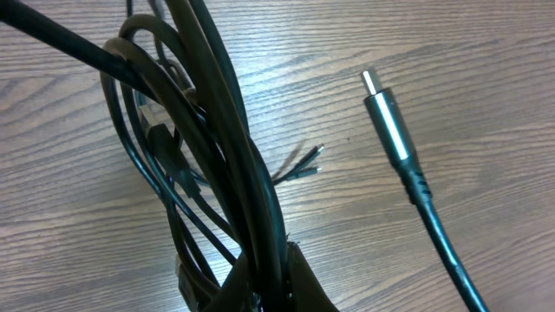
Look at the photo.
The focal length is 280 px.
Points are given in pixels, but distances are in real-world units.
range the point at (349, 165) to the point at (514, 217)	28.1 centimeters.
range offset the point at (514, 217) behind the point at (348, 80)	8.6 centimeters.
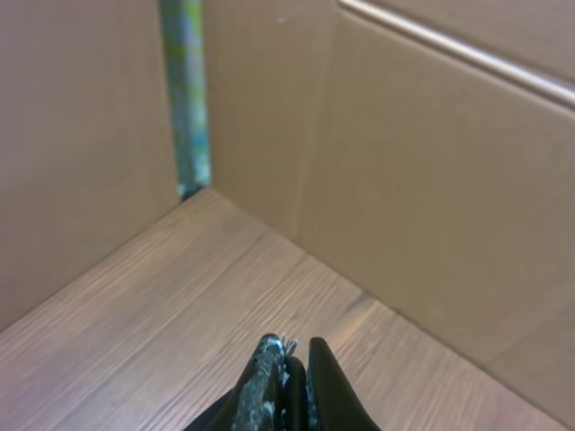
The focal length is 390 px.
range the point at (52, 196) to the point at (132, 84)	18.6 centimeters.
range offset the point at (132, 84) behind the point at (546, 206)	15.5 centimeters.
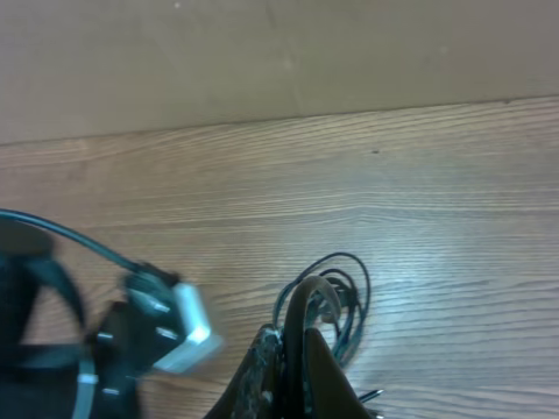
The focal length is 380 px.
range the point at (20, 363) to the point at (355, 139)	46.3 centimeters.
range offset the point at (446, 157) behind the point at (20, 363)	28.7 centimeters.
